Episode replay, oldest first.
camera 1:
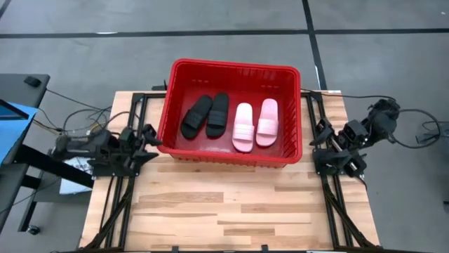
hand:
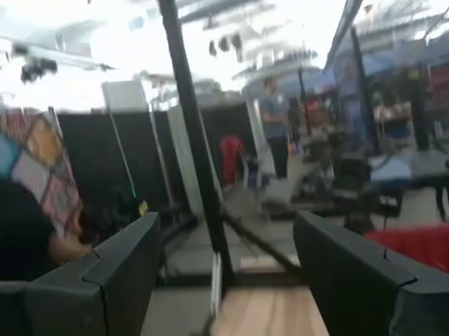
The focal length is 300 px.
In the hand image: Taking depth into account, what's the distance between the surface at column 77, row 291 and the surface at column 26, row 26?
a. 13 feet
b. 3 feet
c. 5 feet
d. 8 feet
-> a
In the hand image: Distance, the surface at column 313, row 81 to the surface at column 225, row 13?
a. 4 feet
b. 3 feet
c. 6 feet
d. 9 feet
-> a
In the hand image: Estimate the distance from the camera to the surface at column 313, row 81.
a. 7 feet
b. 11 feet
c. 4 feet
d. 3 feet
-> b
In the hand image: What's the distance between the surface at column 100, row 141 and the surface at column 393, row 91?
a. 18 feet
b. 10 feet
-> b
